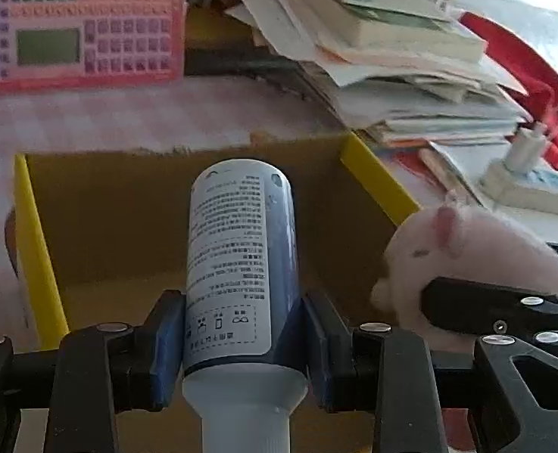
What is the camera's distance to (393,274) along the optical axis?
220 millimetres

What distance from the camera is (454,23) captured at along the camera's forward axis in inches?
27.85

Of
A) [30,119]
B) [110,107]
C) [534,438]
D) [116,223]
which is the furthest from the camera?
[110,107]

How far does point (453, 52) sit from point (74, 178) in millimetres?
522

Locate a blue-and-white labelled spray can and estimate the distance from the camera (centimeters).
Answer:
(239, 258), 14.2 centimeters

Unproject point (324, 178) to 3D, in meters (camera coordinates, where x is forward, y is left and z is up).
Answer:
(0.423, -0.034, 0.036)

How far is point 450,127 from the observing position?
65.5 cm

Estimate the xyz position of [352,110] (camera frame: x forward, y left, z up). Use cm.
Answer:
(59.6, -7.9, 12.4)

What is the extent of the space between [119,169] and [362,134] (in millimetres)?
379

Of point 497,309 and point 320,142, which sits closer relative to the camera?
point 497,309

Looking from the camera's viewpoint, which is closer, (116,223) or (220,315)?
(220,315)

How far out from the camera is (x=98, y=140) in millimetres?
520

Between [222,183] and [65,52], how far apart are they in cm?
47.0

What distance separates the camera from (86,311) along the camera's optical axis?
1.217 ft

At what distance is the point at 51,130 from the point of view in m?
0.508

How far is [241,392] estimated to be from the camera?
12.5cm

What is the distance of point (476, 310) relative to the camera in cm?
18.9

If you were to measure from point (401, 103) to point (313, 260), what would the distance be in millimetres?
246
